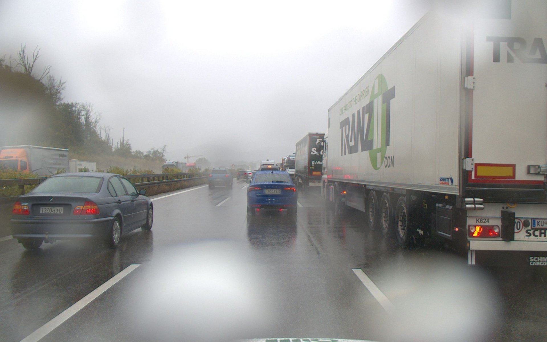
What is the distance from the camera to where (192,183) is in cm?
4059

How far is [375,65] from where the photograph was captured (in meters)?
11.4

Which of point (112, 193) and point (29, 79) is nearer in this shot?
point (112, 193)

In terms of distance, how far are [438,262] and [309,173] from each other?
24.7 m

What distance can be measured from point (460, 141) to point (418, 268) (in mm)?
1730

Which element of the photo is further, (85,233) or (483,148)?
(85,233)

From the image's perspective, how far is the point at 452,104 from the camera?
20.3 feet

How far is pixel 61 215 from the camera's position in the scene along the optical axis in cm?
753

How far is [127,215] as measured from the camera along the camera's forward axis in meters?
7.98

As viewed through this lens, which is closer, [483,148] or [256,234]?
[483,148]

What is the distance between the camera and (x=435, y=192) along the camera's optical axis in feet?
20.1

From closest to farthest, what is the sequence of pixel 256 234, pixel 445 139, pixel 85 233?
pixel 445 139, pixel 85 233, pixel 256 234

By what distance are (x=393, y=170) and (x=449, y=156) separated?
3567mm

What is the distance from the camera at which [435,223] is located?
6.13 metres

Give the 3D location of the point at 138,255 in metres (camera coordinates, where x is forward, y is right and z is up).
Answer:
(8.15, -2.48, -1.47)

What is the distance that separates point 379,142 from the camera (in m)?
10.9

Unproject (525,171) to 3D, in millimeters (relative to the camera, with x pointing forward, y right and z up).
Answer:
(6031, 3243, -35)

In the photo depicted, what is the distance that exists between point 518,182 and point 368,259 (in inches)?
85.3

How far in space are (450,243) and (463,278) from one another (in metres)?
0.47

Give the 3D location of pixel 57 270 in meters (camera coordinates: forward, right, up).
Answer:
(7.44, -3.56, -1.57)

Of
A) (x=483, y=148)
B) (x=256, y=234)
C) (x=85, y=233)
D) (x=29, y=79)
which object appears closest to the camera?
(x=483, y=148)

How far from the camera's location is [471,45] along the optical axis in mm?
5804

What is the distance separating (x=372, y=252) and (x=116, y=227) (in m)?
5.01
